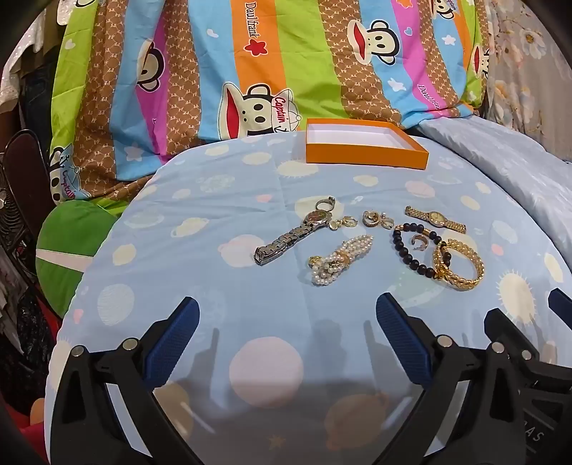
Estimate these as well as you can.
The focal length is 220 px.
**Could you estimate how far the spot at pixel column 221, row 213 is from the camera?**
approx. 0.247 m

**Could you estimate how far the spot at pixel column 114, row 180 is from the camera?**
approx. 0.443 m

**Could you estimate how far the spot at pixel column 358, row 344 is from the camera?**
approx. 0.125 m

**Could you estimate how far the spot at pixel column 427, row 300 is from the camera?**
approx. 0.140 m

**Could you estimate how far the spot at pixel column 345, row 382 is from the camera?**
approx. 0.107 m

